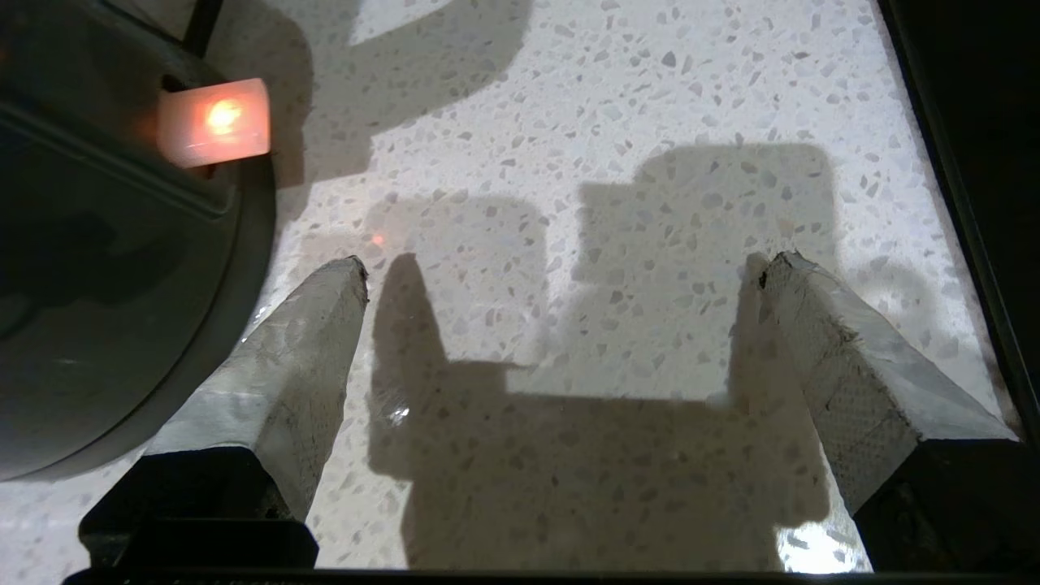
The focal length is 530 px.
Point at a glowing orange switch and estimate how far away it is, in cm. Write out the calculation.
Pixel: (213, 122)
Endpoints: (157, 132), (270, 116)
Apparent size = √((270 - 157)² + (132 - 116)²) = 114 px
True size ≈ 2.5 cm
Distance from the camera = focal length × true size / apparent size = 530 × 2.5 / 114 = 11.6 cm
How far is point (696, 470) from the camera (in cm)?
12.9
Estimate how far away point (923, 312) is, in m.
0.130
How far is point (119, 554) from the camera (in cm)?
6.1
